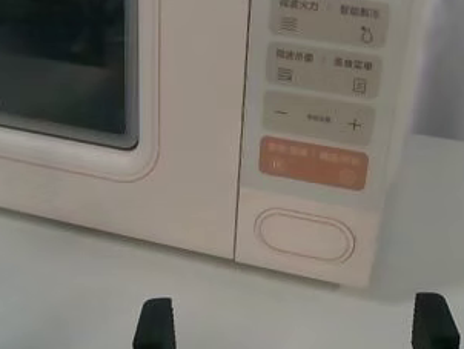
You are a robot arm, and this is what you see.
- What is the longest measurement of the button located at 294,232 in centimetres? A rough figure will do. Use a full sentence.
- The true length of the button located at 294,232, not its pixel size, is 6 centimeters.
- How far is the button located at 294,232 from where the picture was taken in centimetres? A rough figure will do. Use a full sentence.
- In camera coordinates, the button located at 294,232 has a depth of 35 centimeters.
